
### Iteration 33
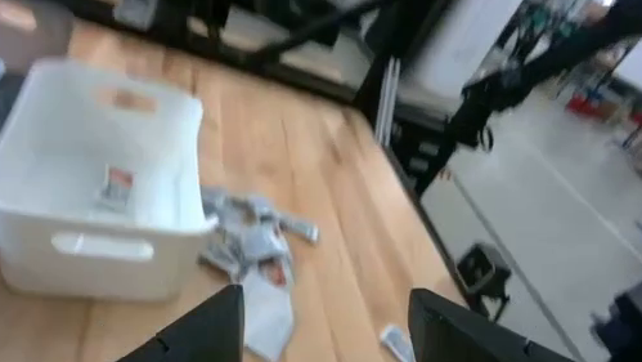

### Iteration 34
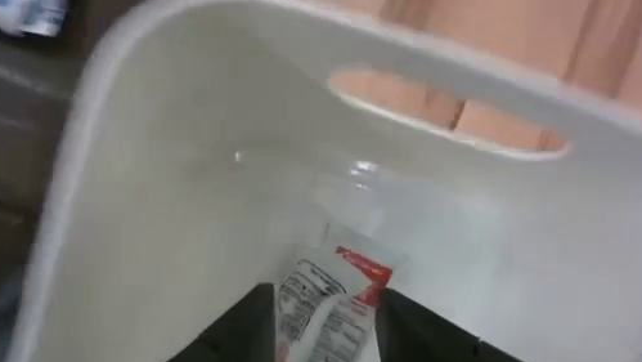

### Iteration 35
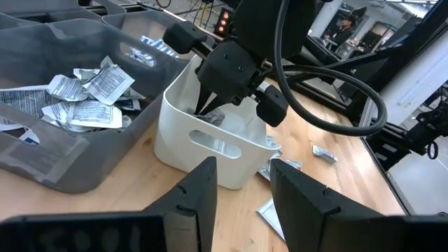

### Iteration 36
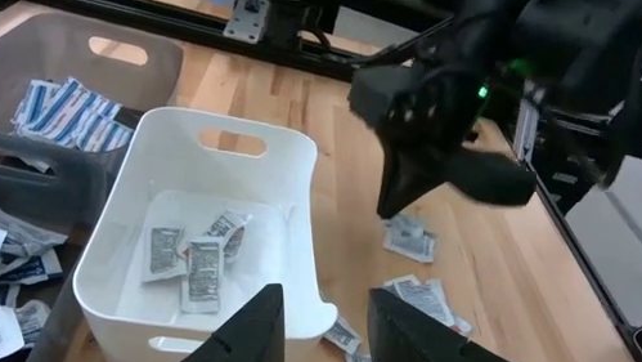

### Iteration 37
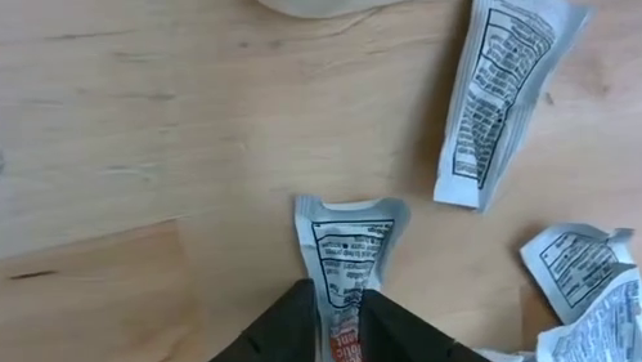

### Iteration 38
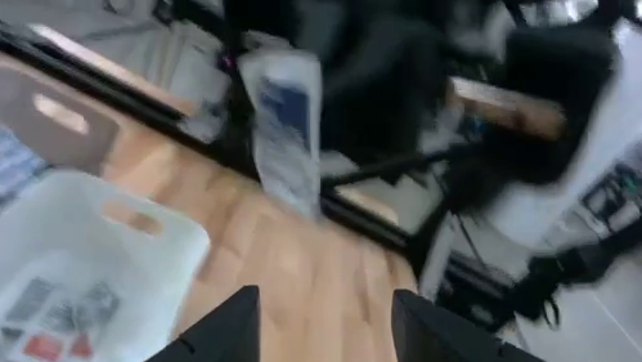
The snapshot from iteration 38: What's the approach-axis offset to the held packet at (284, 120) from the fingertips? 1.5 inches
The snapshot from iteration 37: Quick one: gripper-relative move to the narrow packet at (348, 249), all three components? right: 0.2 inches, then up: 0.6 inches, then forward: 0.1 inches
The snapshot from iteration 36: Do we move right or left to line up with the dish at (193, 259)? left
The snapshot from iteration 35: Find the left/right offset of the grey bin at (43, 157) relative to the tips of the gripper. left: 5.9 inches
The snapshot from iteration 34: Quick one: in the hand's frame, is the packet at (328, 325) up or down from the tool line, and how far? down: 0.9 inches
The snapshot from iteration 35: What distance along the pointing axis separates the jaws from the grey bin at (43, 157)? 2.2 inches
